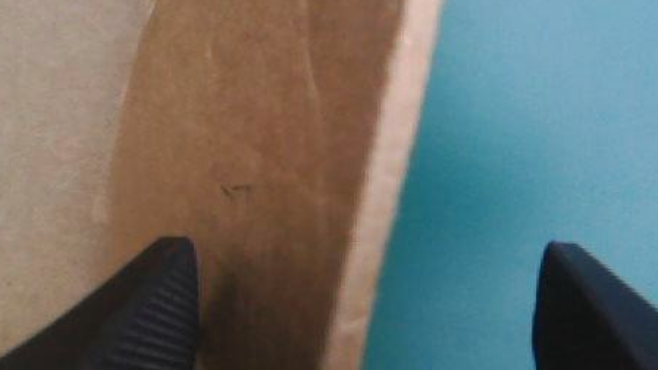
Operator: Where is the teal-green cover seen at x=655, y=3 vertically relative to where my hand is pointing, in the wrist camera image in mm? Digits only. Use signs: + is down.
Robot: -30
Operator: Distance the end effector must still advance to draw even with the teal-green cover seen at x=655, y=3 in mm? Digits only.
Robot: 82
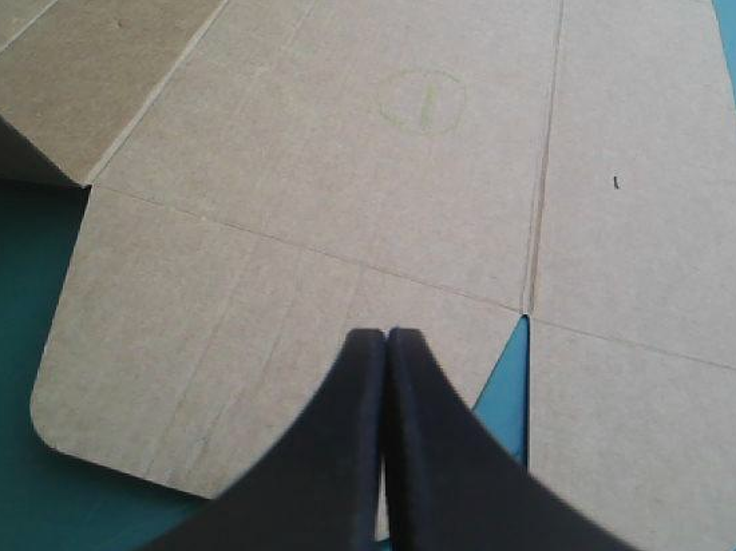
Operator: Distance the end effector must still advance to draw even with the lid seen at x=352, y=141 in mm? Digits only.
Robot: 200
